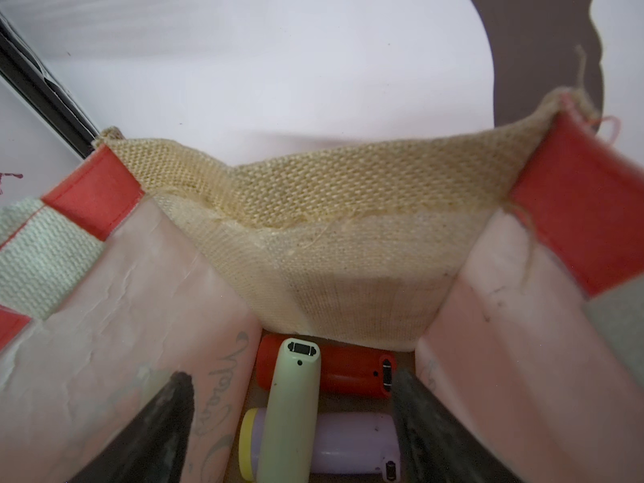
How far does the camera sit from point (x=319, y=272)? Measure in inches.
around 5.5 inches

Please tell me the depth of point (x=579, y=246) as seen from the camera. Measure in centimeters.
around 8.0 centimeters

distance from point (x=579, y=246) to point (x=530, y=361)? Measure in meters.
around 0.051 meters

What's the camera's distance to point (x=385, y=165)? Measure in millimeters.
around 92 millimeters

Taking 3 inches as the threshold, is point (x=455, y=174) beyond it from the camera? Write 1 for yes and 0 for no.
1

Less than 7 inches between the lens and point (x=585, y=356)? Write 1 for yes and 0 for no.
1

